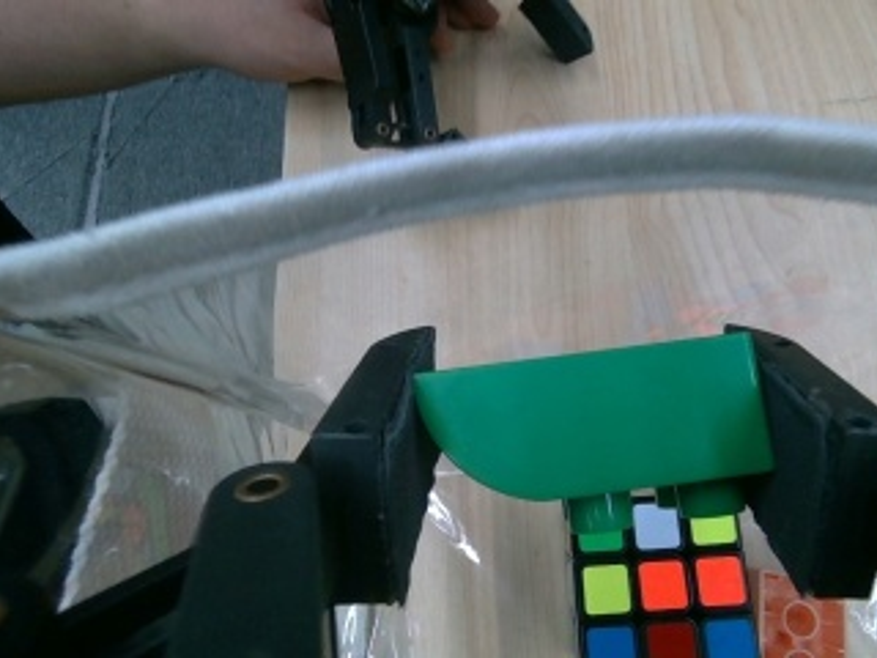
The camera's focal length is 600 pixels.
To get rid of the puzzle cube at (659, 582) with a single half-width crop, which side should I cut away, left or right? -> Right.
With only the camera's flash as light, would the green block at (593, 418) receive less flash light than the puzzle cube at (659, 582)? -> No.
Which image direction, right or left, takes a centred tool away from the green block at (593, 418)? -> Left.
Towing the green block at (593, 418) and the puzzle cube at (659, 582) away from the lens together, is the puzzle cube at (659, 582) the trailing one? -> No.
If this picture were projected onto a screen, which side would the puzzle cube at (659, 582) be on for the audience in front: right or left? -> Right.
